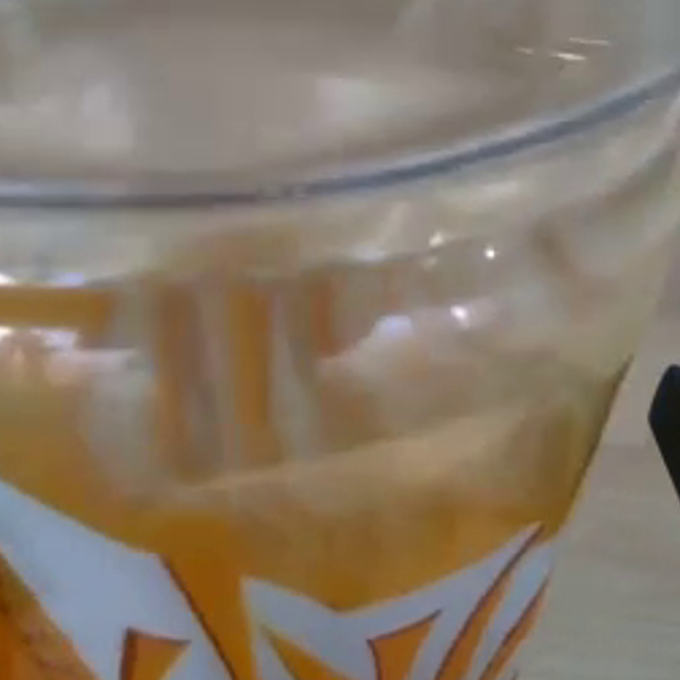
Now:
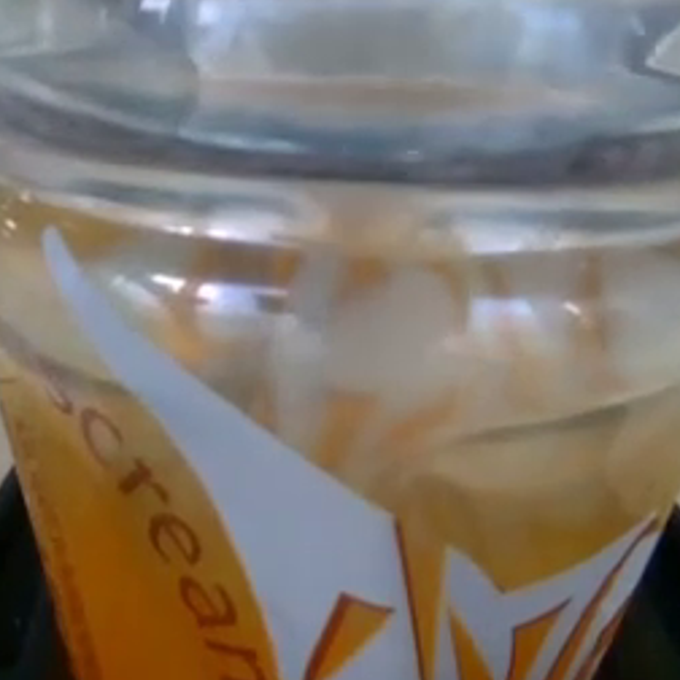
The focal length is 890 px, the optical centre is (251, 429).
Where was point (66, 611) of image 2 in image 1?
on the gripper
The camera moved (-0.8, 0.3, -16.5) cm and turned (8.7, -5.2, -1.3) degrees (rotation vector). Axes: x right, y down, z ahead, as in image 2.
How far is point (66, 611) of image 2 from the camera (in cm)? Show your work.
Same point in image 1: it moves with the camera, so can't triangulate
Estimated depth ≈ 8.1 cm
